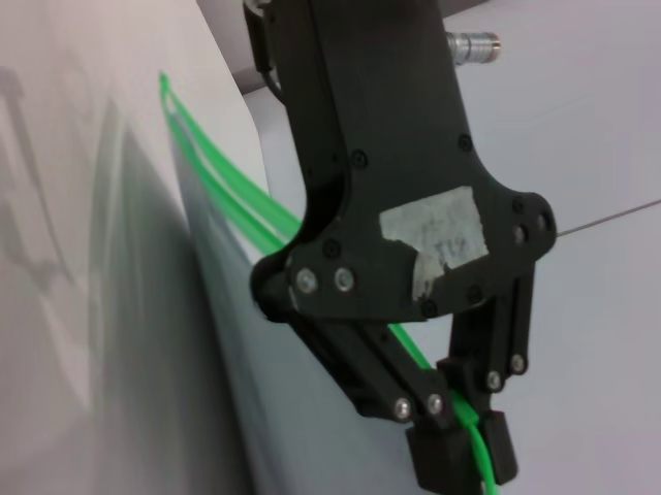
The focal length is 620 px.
(1) I want the depth gap: how far behind pixel (x=616, y=424) is pixel (x=622, y=248)?
A) 11.5 in
B) 6.2 in
C) 21.3 in
D) 3.3 in
Solution: D)
(2) I want the depth gap: how far behind pixel (x=592, y=345) is pixel (x=521, y=41)?
A) 1.3 in
B) 9.5 in
C) 4.8 in
D) 2.5 in
Solution: B)
(3) I want the depth gap: how far behind pixel (x=614, y=232) is pixel (x=492, y=126)?
A) 4.8 in
B) 3.1 in
Solution: A)
(4) Depth reading at pixel (x=623, y=239)?
A) 12.5 in
B) 20.6 in
Solution: B)
(5) How far is pixel (x=592, y=345) away from pixel (x=622, y=248)?
A) 13.0 in
B) 3.8 in
C) 7.0 in
Solution: B)
